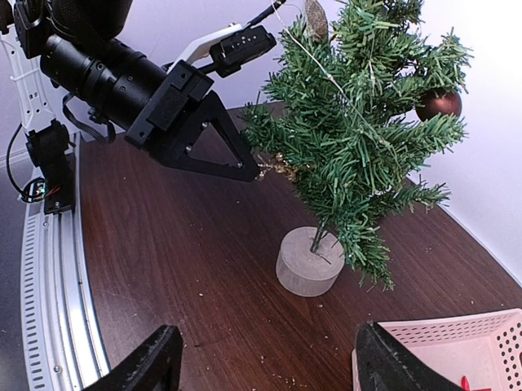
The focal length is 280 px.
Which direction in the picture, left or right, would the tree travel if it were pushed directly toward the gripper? left
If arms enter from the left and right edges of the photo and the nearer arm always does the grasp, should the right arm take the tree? yes
